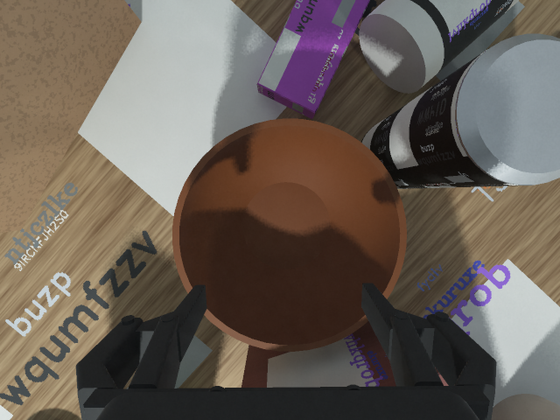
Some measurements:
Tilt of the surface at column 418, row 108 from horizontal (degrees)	90°
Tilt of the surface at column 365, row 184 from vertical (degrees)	20°
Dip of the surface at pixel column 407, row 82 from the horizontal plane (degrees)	90°
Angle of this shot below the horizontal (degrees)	87°
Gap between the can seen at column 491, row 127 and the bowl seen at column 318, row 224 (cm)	0.5 centimetres
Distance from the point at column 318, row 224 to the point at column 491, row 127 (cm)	14.1 centimetres
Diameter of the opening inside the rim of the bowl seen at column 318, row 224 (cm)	12.8 centimetres
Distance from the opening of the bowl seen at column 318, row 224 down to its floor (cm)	5.9 centimetres
